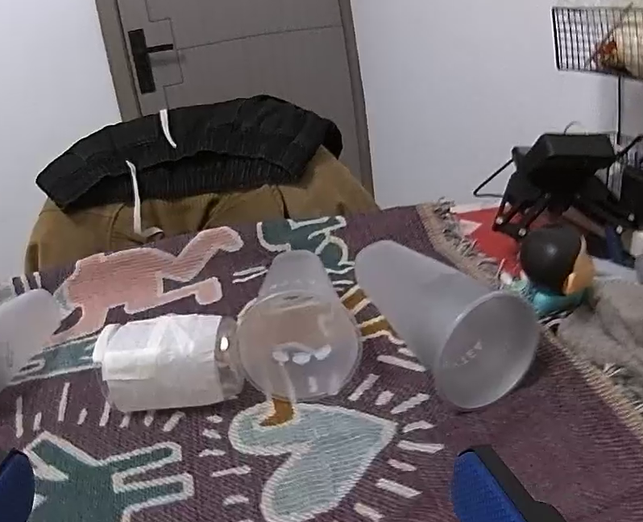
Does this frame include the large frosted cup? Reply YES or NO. YES.
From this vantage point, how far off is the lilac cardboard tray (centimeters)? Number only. No lilac cardboard tray visible.
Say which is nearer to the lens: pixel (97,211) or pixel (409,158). pixel (97,211)
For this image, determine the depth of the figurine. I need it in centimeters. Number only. 37.9
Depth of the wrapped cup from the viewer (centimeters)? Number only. 32.5
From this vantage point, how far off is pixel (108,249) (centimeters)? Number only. 72.8
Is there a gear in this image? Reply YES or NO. NO.
